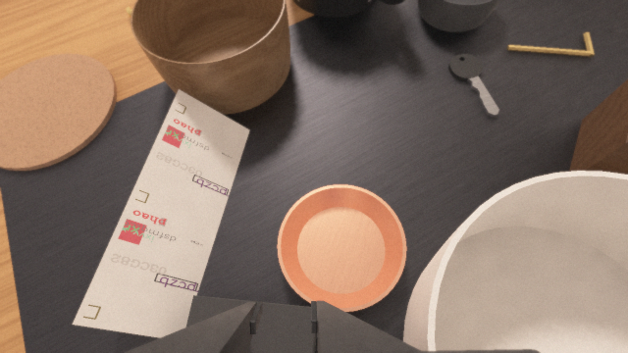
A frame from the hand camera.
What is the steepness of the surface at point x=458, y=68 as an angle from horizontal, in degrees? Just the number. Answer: 1
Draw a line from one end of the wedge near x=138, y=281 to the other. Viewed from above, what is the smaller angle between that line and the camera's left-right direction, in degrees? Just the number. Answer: 79
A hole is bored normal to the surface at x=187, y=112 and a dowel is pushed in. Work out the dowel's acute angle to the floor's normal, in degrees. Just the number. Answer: 45
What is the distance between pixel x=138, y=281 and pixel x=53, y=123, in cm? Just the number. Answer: 15
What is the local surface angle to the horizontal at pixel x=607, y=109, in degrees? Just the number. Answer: 90
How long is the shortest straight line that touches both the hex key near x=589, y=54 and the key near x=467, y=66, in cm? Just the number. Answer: 3
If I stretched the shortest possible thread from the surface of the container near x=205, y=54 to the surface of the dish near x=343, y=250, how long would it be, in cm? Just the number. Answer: 8
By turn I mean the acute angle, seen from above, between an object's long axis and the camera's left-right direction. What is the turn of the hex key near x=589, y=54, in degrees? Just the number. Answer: 10
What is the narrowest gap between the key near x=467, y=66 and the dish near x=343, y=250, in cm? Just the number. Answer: 10
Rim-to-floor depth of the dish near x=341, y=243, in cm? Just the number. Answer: 1
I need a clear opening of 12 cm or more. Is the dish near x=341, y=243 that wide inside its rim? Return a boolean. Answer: False
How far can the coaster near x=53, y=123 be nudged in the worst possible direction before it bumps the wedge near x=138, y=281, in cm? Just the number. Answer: 7
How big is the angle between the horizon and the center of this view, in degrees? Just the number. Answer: 64
